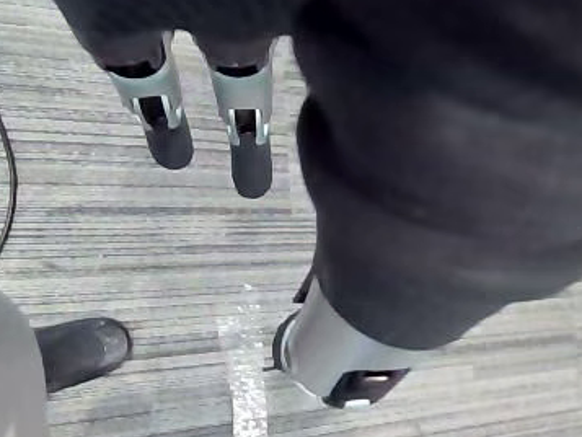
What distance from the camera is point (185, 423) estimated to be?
564mm

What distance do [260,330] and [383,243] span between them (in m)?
0.558

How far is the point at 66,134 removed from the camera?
58.2 cm

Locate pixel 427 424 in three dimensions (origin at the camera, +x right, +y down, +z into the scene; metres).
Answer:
(0.187, 0.284, 0.656)

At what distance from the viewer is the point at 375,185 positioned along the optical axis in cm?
6.7

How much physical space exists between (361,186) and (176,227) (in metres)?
0.551

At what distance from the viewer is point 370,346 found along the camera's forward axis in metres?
0.084

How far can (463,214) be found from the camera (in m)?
0.064

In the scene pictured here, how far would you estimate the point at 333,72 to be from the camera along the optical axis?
0.063m

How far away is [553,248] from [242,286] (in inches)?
22.05

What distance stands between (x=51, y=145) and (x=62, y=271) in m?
0.142

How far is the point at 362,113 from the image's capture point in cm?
6.2

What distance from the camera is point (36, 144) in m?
0.570

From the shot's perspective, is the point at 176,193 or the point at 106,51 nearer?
the point at 106,51

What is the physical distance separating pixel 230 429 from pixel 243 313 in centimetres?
13.8

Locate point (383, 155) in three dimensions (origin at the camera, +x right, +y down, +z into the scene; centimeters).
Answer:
(1.2, -0.8, 6.3)

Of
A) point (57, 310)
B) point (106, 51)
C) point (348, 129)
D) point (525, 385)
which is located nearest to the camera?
point (348, 129)

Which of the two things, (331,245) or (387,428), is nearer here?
(331,245)

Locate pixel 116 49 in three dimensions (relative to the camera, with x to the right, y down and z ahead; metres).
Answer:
(-0.034, -0.032, 0.101)

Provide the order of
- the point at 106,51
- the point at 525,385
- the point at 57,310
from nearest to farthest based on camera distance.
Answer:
the point at 106,51 → the point at 57,310 → the point at 525,385

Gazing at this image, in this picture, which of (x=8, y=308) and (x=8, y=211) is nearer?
(x=8, y=308)

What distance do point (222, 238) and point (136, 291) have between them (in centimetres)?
11.8

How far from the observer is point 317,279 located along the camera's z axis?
88 mm
